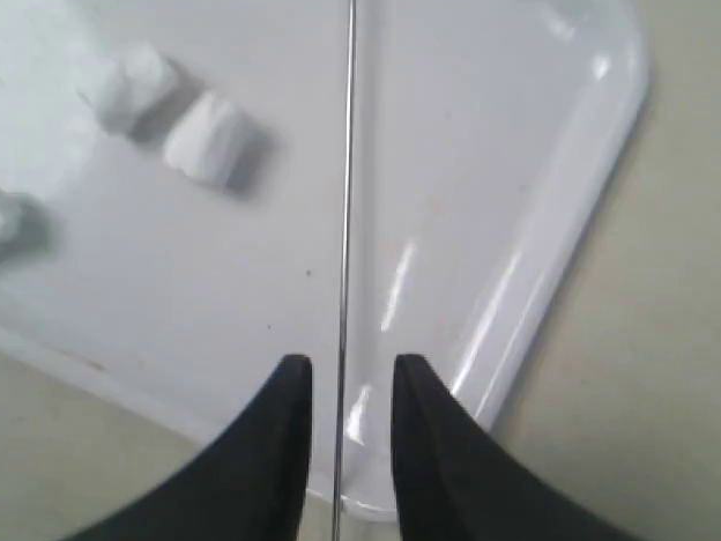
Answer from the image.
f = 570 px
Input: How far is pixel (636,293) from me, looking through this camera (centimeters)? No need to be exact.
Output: 21 centimeters, roughly.
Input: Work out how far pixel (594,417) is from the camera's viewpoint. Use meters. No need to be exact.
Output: Around 0.21 meters.
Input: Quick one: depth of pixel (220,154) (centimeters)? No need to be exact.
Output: Roughly 18 centimeters from the viewpoint.
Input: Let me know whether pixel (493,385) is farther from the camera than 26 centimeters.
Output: No
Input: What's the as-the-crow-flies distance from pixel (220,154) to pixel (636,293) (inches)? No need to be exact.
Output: Just about 6 inches.
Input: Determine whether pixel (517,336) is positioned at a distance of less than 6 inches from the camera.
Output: No
